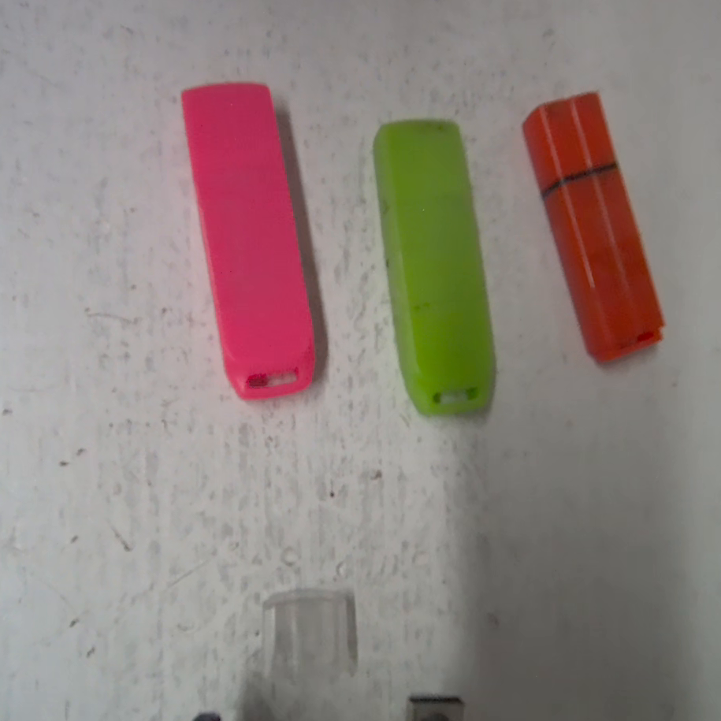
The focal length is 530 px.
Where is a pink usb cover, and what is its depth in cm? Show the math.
Pixel: (227, 112)
Edge pixels: (206, 247), (296, 231)
Span in the image = √((296 - 206)² + (247 - 231)²) = 91 px
Real span ≈ 1.8 cm
Depth = focal length · real span / span in the image = 530 · 1.8 / 91 = 10.5 cm
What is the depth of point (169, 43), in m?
0.111
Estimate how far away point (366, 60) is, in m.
0.119
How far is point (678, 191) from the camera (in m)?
0.133
